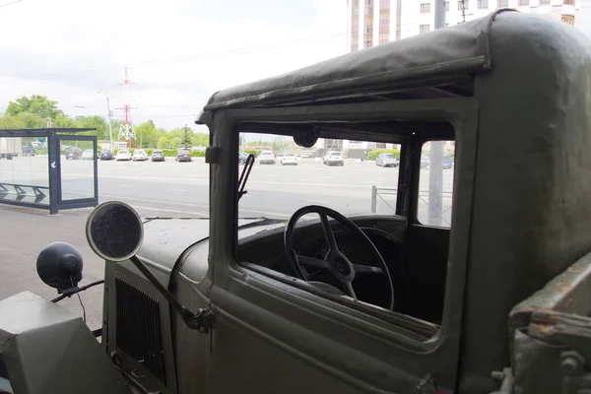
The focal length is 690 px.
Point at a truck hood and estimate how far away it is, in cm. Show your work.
Location: (186, 236)
Edges: (139, 250), (283, 221)
Apparent size = sqrt((283 - 139)^2 + (250 - 221)^2) = 147 px
Actual size: about 70.0 cm
Depth = focal length * actual size / apparent size = 690 * 70.0 / 147 = 328.6 cm
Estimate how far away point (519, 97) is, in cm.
191.6
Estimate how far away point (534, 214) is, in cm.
192.0
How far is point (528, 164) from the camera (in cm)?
192.0
